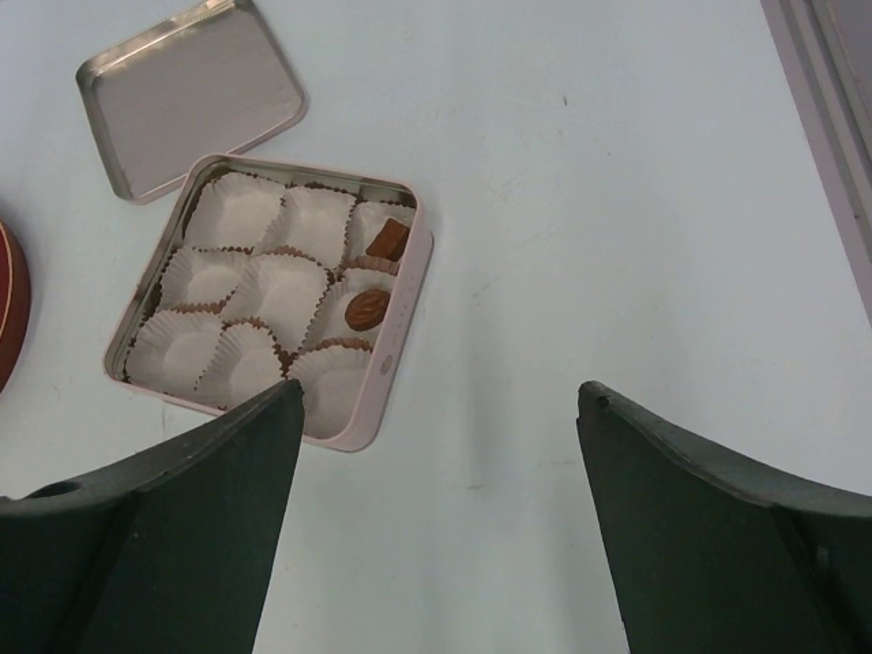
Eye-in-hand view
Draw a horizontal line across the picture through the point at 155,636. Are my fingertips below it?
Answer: Nope.
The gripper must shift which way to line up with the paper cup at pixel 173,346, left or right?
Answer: Easy: left.
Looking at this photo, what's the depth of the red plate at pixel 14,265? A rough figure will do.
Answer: Close to 42 centimeters.
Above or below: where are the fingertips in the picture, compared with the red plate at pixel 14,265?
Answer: The fingertips appear below the red plate at pixel 14,265 in the picture.
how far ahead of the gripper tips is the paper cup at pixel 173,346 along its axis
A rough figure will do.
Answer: Approximately 16 centimeters.
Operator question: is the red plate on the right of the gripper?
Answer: nope
